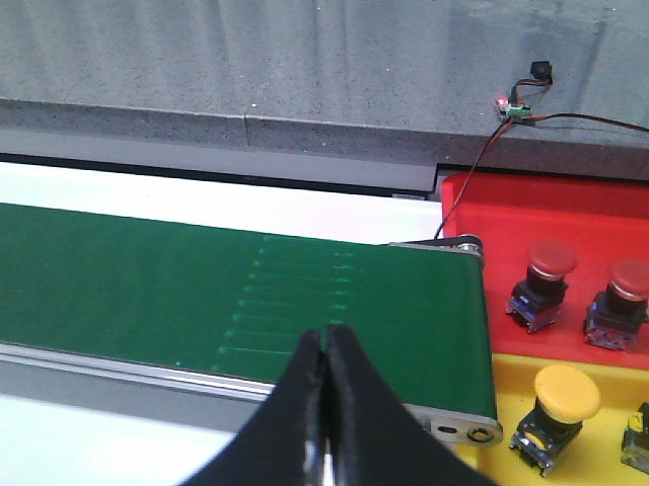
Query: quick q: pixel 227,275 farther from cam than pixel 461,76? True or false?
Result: false
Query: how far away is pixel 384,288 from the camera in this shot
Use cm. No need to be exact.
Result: 39 cm
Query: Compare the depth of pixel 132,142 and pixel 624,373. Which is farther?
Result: pixel 132,142
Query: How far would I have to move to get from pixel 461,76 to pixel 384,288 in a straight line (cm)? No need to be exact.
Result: 38 cm
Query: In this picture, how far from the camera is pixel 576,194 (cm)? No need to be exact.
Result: 55 cm
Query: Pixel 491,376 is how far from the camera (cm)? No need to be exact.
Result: 33 cm
